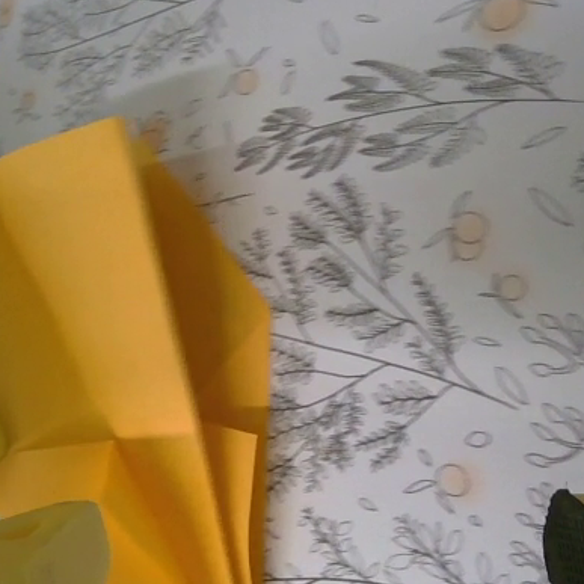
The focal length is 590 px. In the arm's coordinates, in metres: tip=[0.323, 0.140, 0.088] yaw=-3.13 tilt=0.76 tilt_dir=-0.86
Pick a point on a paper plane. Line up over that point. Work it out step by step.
Paper plane: at (85, 361)
Where the gripper would land: (476, 456)
Offset right in the picture: about -0.112 m
Offset up in the picture: about 0.028 m
Picture right, in the arm's axes = (cos(yaw), sin(yaw)) = (cos(-3.13), sin(-3.13)) = (-1.000, -0.012)
Picture up, in the arm's axes = (-sin(yaw), cos(yaw)) = (0.012, -1.000)
Move = offset right * picture right + offset up * picture up = -0.112 * (-1.000, -0.012) + 0.028 * (0.012, -1.000) = (0.112, -0.027) m
New position = tip + move = (0.323, 0.140) + (0.112, -0.027) = (0.435, 0.113) m
Length of the move = sqrt(0.112^2 + (-0.027)^2) = 0.115 m
Lined up before moving (within 0.02 m)? 0.115 >= 0.02, so no
